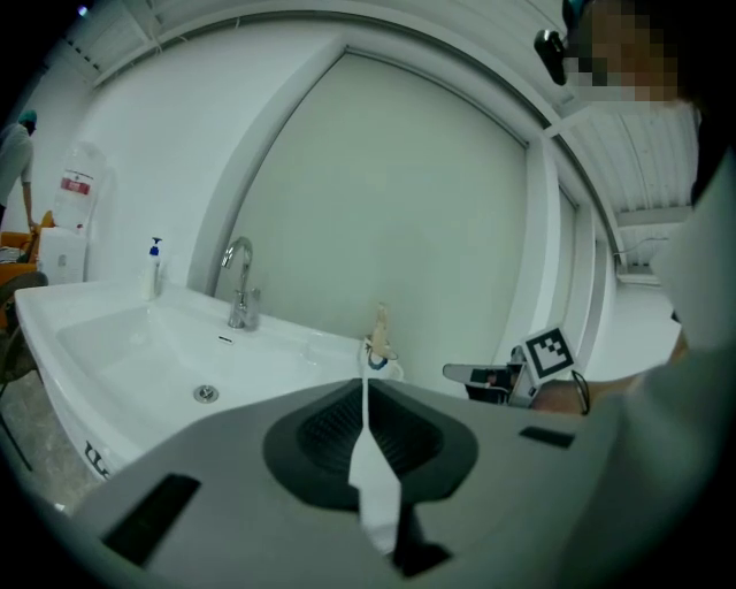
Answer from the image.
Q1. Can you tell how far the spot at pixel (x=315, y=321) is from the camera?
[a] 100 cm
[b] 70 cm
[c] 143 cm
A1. b

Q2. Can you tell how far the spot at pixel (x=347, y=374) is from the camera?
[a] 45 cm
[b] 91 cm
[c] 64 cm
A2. a

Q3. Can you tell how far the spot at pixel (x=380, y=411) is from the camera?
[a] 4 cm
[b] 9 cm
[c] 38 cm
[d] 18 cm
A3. b

